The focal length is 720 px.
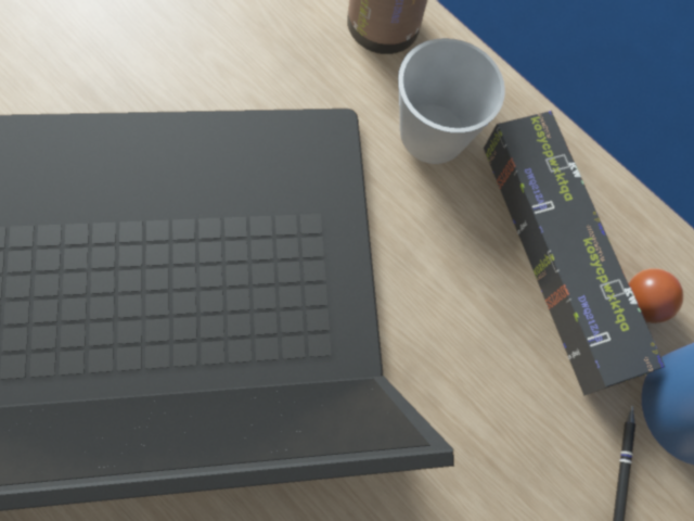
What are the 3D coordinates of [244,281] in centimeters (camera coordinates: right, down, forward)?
(-7.5, 1.6, 54.0)

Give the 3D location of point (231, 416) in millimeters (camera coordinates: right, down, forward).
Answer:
(-66, 89, 418)

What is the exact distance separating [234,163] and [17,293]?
0.594ft

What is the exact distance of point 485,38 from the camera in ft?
3.636

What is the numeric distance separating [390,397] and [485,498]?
13.2cm

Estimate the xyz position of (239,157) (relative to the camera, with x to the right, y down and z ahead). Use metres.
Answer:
(-0.084, -0.080, 0.573)

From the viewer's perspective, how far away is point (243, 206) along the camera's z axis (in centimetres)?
56.0

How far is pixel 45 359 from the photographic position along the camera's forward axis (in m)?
0.511

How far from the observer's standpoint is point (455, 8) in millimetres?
1112

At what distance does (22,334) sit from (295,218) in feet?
0.682

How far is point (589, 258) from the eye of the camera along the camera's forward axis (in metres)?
0.536

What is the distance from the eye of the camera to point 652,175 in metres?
1.032

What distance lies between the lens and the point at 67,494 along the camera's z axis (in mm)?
305

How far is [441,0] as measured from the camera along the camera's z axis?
1125 mm

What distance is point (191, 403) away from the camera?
0.465 metres
